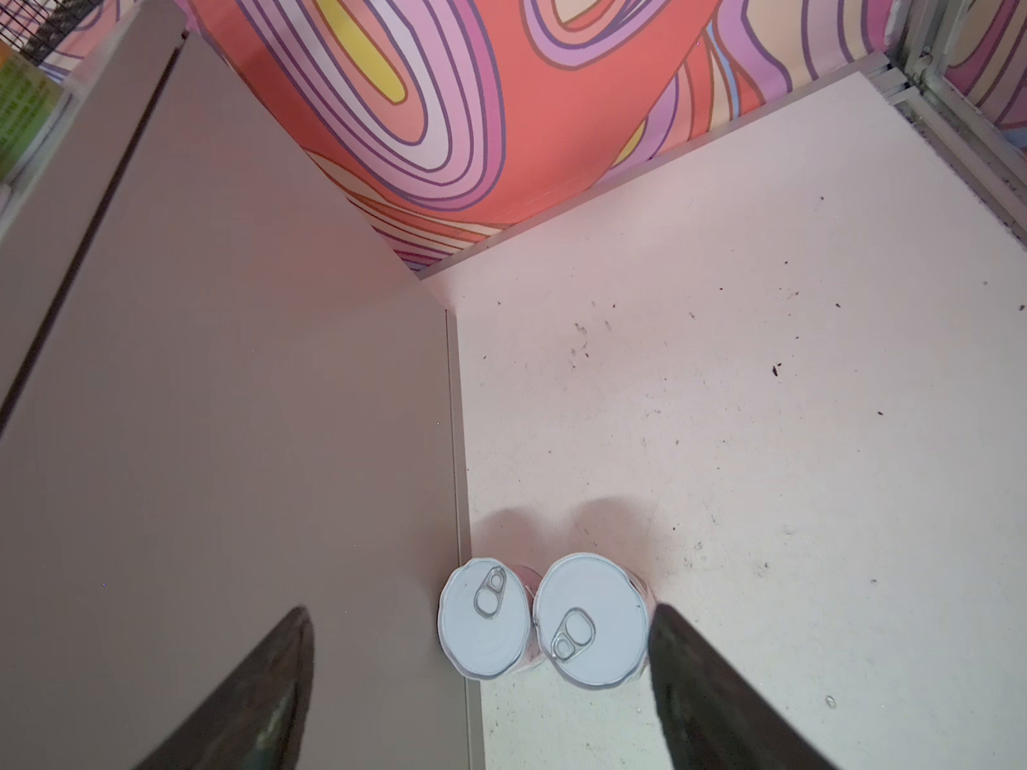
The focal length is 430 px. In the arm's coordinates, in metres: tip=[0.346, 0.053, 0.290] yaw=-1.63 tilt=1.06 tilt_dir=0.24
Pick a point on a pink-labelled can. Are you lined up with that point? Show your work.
Pink-labelled can: pixel (487, 634)
Where the gripper would land if lowered straight down: (650, 641)
Gap right in the picture: about -0.100 m
Gap up in the picture: about 0.005 m
Picture right, in the arm's axes = (cos(yaw), sin(yaw)) = (cos(-1.63), sin(-1.63)) = (-0.059, -0.998)
Picture up, in the arm's axes = (-sin(yaw), cos(yaw)) = (0.998, -0.059)
Move = gap right * picture right + gap up * picture up = -0.100 * (-0.059, -0.998) + 0.005 * (0.998, -0.059) = (0.011, 0.100) m
New position = tip + move = (0.346, 0.053) + (0.011, 0.100) = (0.357, 0.153) m
Distance to move = sqrt(0.011^2 + 0.100^2) = 0.101 m
Lined up (within 0.02 m)? 0.101 >= 0.02, so no
